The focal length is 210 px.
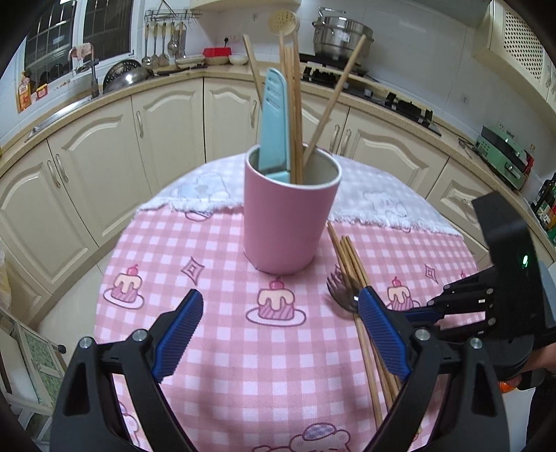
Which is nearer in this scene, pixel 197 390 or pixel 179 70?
pixel 197 390

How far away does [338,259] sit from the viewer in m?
0.242

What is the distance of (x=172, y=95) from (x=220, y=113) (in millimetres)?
292

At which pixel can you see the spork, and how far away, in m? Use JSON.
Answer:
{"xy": [342, 296], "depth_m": 0.190}

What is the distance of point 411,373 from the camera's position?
0.050 metres

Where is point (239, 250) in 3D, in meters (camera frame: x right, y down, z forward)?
(-0.045, 0.020, 0.234)

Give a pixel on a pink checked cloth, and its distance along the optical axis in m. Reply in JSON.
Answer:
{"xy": [209, 348], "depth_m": 0.158}

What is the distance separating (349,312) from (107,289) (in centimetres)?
26.0

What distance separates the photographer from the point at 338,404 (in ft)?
0.441

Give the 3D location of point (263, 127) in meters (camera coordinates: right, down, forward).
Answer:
(-0.014, -0.092, 0.171)

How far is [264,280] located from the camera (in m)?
0.213

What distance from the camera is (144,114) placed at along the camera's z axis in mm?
742

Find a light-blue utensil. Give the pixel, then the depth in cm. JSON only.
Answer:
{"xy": [276, 122], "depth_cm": 16.7}

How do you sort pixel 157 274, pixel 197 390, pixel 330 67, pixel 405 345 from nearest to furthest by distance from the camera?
pixel 405 345
pixel 197 390
pixel 157 274
pixel 330 67

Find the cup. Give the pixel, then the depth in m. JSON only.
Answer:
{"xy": [288, 223], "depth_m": 0.166}

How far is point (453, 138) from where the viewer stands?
67.0 centimetres

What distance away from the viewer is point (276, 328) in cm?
18.0

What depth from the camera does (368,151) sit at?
72.7cm

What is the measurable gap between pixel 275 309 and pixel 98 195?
1.049 m

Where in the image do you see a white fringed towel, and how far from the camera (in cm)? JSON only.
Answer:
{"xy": [382, 202], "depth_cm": 33.0}

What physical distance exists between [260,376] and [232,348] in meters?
0.034
